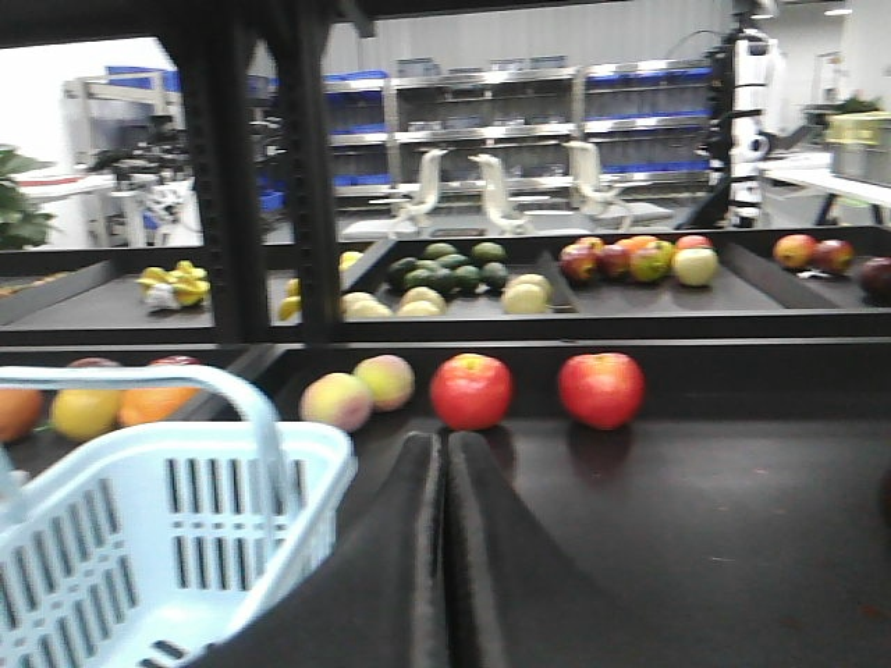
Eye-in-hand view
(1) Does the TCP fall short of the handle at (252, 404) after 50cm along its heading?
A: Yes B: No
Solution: B
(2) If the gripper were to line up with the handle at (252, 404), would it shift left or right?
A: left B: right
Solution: A
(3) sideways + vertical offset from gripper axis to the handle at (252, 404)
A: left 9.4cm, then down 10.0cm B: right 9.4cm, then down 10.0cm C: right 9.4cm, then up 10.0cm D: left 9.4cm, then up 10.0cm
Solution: A
